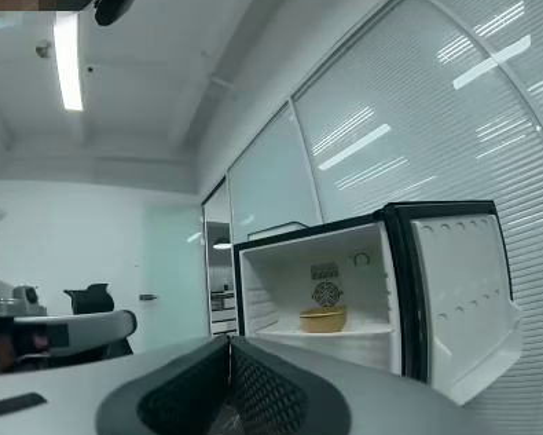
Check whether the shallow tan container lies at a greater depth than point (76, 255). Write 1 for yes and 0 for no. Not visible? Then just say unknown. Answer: 0
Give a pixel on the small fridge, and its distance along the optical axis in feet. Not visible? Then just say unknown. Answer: (275, 284), 2 ft
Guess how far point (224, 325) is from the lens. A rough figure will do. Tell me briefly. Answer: 8 ft or so.
